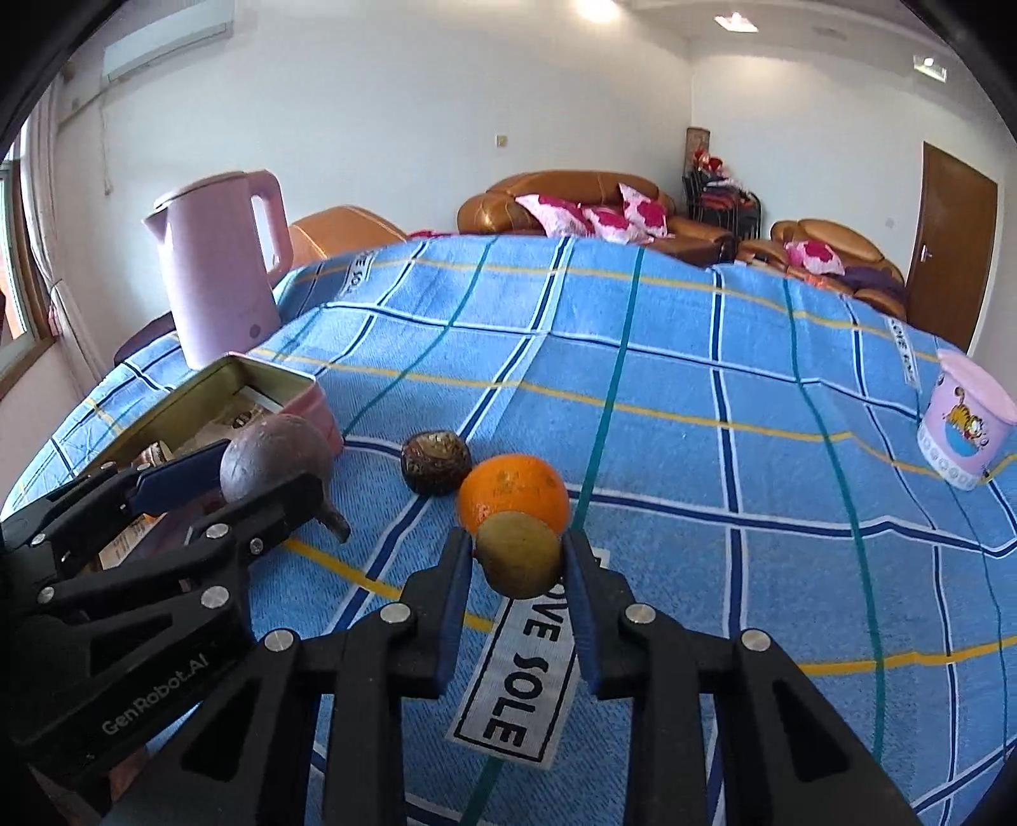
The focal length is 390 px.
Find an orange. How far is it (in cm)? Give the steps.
Position in the image: (524, 483)
Edge pixels: (458, 495), (567, 493)
Size in the image = √((567 - 458)² + (495 - 493)²) = 109 px
True size ≈ 4.5 cm
Distance = focal length · true size / size in the image = 390 · 4.5 / 109 = 16.1 cm
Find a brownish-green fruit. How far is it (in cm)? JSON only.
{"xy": [517, 549], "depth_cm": 10.8}
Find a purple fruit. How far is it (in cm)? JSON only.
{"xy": [280, 445], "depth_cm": 12.1}
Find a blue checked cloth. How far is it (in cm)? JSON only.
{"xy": [764, 486], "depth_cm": 18.1}
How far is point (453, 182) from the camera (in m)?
2.113
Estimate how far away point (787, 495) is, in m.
0.173
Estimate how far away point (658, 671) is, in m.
0.057
